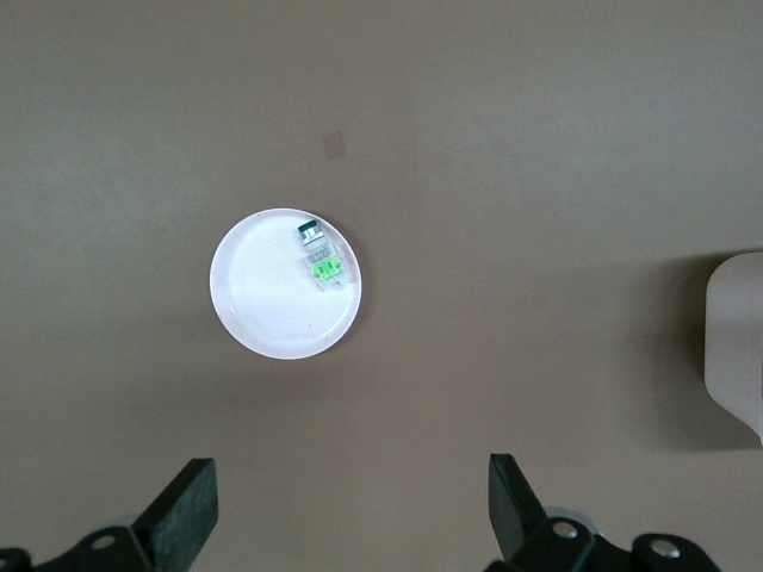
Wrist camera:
[INFO] width of the white plate at pixel (268,300) in scene: 18.5 centimeters
